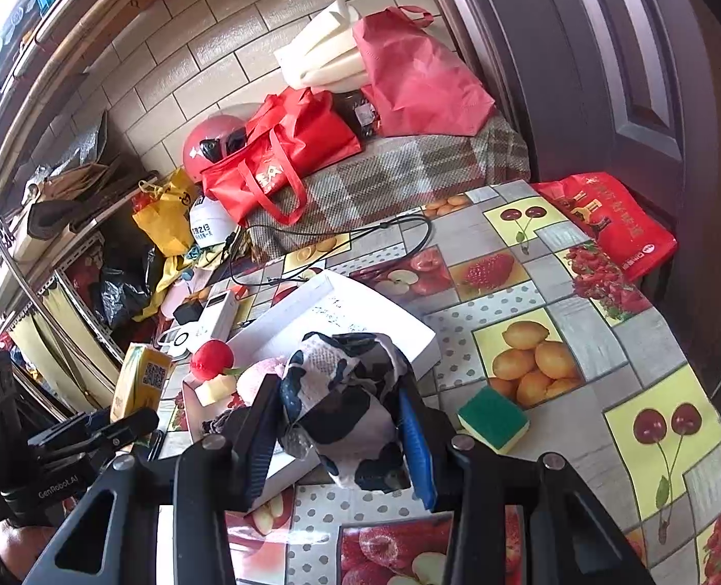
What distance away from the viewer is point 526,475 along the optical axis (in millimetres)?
62

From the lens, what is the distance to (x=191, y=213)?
0.892 m

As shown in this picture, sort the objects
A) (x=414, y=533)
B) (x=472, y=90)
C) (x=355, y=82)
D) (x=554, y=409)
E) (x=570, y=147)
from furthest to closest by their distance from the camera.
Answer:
(x=355, y=82) → (x=570, y=147) → (x=472, y=90) → (x=554, y=409) → (x=414, y=533)

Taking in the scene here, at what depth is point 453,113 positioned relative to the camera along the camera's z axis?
1.875 ft

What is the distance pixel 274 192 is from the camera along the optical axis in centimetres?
72.0

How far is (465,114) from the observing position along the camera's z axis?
1.854 feet

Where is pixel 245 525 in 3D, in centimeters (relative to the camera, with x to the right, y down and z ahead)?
(-12.0, 25.2, 25.6)

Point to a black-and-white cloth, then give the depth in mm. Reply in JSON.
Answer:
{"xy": [342, 405], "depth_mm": 94}

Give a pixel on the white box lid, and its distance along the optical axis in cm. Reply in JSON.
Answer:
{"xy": [342, 308], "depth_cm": 48.4}

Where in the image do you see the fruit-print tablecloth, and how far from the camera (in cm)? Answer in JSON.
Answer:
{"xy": [573, 272], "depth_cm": 35.4}

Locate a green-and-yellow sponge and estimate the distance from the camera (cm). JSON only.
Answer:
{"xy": [493, 418], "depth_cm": 24.6}

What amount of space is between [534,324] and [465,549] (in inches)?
13.53

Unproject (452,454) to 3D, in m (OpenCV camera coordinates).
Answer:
(0.023, 0.040, 0.069)

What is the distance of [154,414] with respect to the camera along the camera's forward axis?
0.591ft

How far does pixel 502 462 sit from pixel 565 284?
0.366 m

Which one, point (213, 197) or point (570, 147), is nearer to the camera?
point (570, 147)

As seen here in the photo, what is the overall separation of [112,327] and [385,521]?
1.179 m

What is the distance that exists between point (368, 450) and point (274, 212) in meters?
0.726

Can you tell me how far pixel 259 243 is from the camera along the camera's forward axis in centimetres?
84.0

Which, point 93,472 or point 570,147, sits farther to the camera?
point 570,147

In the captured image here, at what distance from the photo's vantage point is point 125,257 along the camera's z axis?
97.1 centimetres
